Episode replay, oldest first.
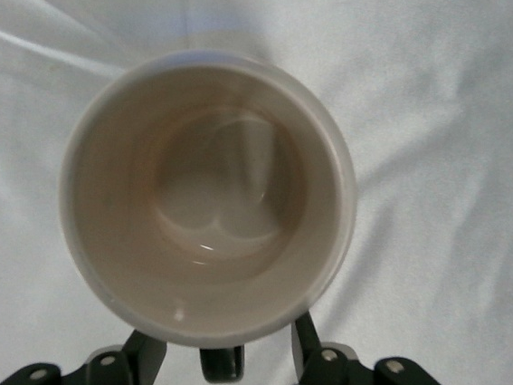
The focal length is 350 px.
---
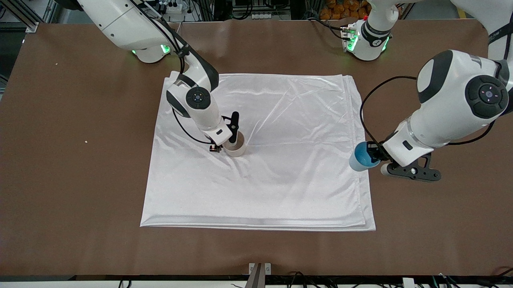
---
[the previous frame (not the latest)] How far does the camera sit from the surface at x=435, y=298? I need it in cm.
About 20.8 cm.

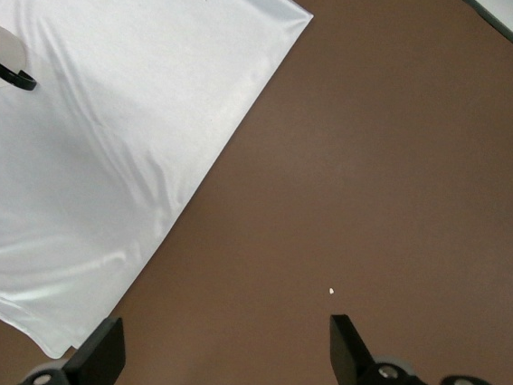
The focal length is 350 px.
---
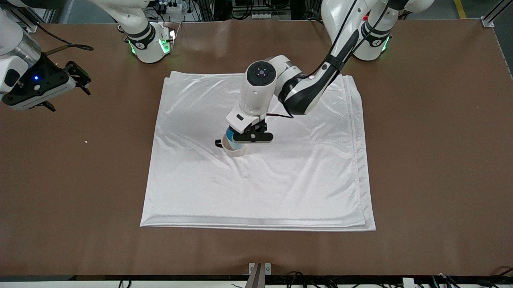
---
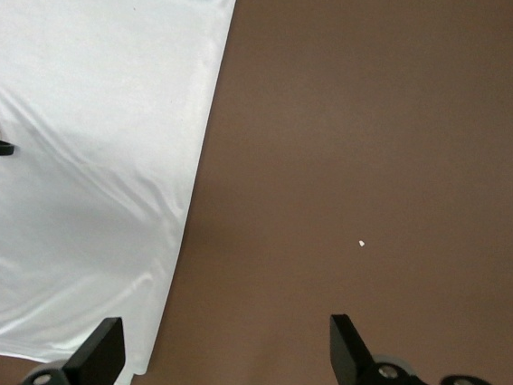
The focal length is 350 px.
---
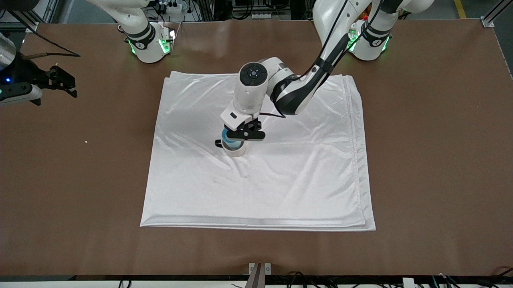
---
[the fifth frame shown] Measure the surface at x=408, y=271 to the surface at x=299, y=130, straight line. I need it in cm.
About 31.2 cm.

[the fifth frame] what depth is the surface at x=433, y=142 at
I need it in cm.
About 58.5 cm.

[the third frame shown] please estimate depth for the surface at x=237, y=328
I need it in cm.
About 62.2 cm.

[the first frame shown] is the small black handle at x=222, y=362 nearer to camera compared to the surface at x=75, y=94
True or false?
True.

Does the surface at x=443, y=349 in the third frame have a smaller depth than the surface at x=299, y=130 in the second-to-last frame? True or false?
False.

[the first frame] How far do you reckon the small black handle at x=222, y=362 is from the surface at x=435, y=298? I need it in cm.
About 14.7 cm.

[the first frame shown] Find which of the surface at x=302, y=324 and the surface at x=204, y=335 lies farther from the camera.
The surface at x=302, y=324.

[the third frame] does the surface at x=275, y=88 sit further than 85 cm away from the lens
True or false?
False.

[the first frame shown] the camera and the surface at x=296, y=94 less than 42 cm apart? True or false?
True.

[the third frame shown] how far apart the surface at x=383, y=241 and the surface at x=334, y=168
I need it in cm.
About 16.2 cm.

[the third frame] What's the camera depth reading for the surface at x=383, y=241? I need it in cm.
About 62.6 cm.

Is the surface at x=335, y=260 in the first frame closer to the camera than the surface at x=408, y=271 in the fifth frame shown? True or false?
True.

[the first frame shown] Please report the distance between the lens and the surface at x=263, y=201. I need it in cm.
About 16.6 cm.

